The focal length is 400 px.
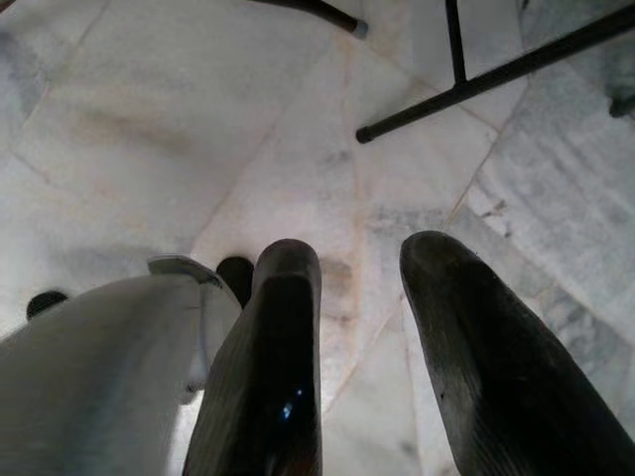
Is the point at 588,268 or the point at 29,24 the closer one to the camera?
the point at 29,24

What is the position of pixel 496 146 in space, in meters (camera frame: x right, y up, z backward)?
(0.294, 0.144, -0.651)

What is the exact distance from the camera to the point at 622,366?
0.672m

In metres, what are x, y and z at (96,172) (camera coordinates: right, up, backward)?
(-0.337, 0.096, -0.614)

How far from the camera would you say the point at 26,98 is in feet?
1.962

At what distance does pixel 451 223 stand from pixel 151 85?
0.518 m

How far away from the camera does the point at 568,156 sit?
659 millimetres

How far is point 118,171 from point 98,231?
0.098 meters

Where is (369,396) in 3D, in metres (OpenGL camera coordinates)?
(0.086, -0.260, -0.643)

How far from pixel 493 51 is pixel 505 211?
26.3cm

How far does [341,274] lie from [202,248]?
0.221 meters

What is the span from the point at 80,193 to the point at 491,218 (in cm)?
64.9

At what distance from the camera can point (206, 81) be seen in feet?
2.037

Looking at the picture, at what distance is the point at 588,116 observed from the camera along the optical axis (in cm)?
66.1

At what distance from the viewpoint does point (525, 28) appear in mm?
653

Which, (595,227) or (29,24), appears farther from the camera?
(595,227)

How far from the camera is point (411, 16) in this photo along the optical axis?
63.2 cm

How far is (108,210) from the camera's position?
0.615m

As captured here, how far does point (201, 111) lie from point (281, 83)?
131 mm

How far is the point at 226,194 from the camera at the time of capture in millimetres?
627
